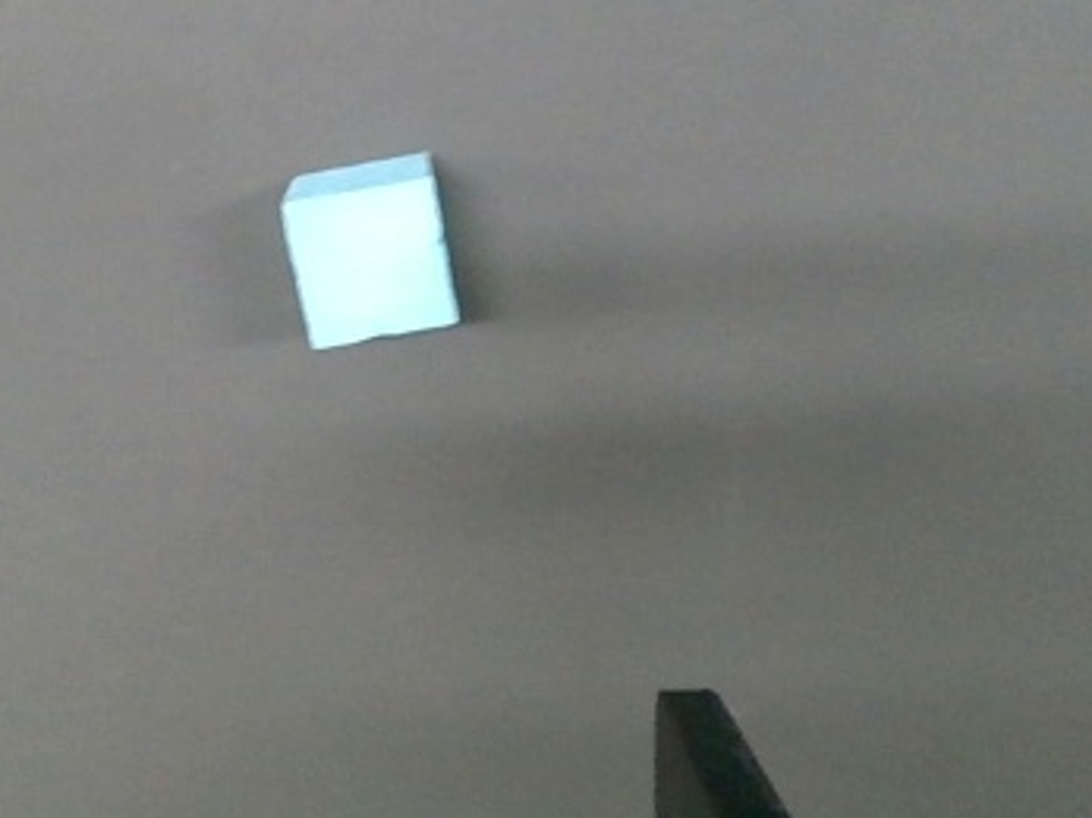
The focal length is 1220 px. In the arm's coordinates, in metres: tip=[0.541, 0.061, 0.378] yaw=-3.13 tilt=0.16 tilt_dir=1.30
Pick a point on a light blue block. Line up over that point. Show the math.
Light blue block: pixel (366, 250)
Going straight down, the gripper lands at: (391, 270)
Error right in the picture ≈ -0.009 m
Error up in the picture ≈ 0.008 m
Picture right, in the arm's axes = (cos(yaw), sin(yaw)) = (cos(-3.13), sin(-3.13)) = (-1.000, -0.012)
Picture up, in the arm's axes = (-sin(yaw), cos(yaw)) = (0.012, -1.000)
Move = error right · picture right + error up · picture up = -0.009 · (-1.000, -0.012) + 0.008 · (0.012, -1.000) = (0.009, -0.008) m
Target = tip + move = (0.541, 0.061) + (0.009, -0.008) = (0.550, 0.053) m
Distance to move = √(0.009² + (-0.008)²) = 0.012 m
Already lined up (within 0.02 m)? 0.012 < 0.02, so yes
